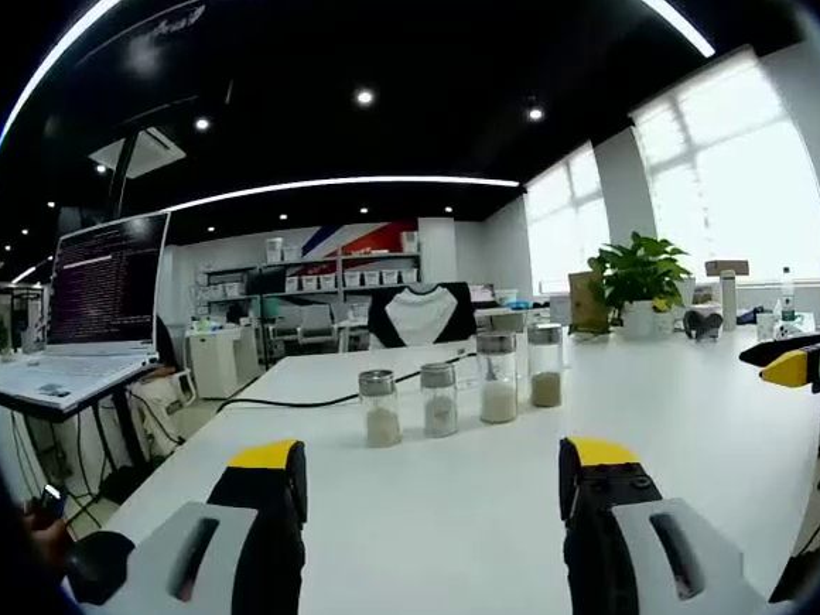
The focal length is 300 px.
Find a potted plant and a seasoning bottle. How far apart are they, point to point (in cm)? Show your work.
Potted plant: at (641, 273), depth ≈ 80.5 cm
Seasoning bottle: at (376, 382), depth ≈ 32.9 cm
Gap in the image plane ≈ 77.3 cm
Depth gap = 80.5 − 32.9 = 47.6 cm
Straight-line distance = √(gap in the image plane² + depth gap²) = √(77.3² + 47.6²) = 90.8 cm
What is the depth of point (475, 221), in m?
5.72
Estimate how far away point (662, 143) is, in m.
1.78
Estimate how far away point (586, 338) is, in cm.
97.3
